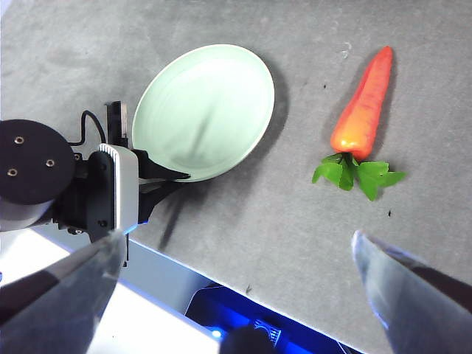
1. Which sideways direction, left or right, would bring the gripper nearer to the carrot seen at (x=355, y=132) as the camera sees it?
right
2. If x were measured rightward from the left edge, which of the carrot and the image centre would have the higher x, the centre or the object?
the object
